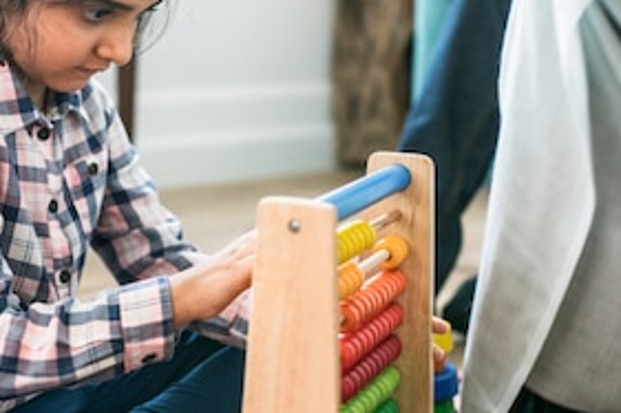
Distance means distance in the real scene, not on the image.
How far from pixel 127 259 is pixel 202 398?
0.59 ft

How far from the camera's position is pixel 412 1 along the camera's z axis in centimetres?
266

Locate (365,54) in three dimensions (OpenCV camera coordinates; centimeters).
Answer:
(14, -39, 325)

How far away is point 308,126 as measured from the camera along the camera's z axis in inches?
129

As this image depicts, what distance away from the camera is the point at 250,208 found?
8.72 feet

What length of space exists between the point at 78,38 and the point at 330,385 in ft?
1.22

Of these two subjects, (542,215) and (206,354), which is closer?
(542,215)

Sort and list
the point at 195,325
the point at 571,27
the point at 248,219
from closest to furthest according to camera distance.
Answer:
1. the point at 571,27
2. the point at 195,325
3. the point at 248,219

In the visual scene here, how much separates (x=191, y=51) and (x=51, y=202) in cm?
193

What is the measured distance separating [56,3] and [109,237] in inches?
11.9

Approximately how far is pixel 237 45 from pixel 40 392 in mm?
2107

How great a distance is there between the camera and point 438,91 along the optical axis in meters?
1.67

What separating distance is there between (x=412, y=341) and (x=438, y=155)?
61 cm

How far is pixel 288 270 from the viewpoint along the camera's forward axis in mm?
810

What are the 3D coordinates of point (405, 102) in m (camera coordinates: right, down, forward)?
(0.20, -0.23, 2.80)

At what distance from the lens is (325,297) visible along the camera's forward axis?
80cm

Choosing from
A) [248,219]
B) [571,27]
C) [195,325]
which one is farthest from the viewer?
[248,219]

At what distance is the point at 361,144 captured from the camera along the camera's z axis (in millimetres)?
3267

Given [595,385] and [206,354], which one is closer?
[595,385]

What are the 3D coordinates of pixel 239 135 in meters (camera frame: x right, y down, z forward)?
(-0.17, -0.17, 3.09)

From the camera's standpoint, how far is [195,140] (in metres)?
2.99

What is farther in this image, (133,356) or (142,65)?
(142,65)

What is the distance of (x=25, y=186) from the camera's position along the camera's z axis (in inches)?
41.2
